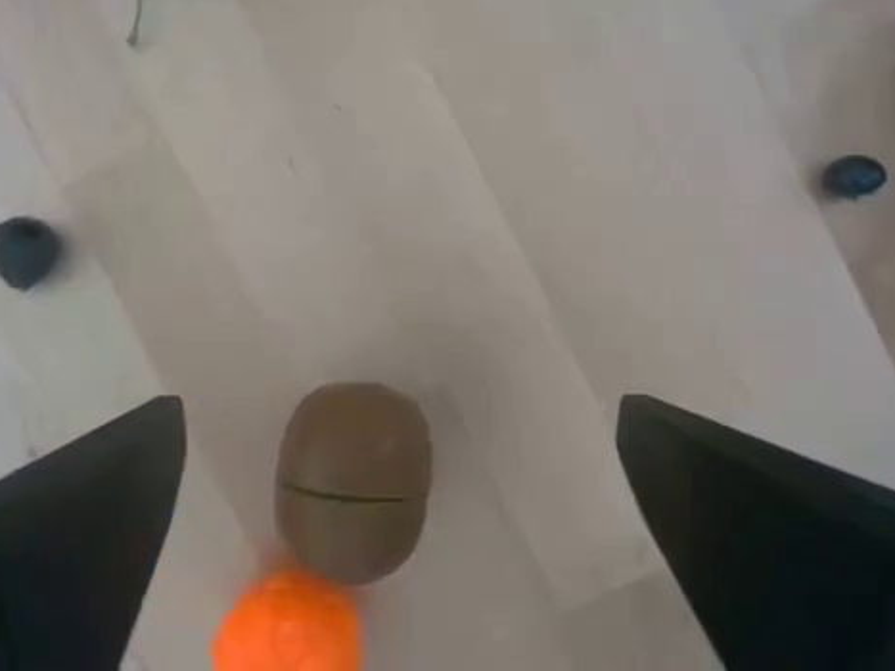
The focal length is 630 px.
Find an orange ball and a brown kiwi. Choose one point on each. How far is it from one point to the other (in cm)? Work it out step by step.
Orange ball: at (290, 629), depth: about 20.8 cm
Brown kiwi: at (353, 472), depth: about 18.9 cm
Difference across the image: about 6.1 cm
Depth difference = 20.8 - 18.9 = 1.9 cm
Total distance = sqrt(difference across the image^2 + depth difference^2) = sqrt(6.1^2 + 1.9^2) = 6.4 cm
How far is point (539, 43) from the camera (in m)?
0.21
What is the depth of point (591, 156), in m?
0.21
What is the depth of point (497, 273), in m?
0.22
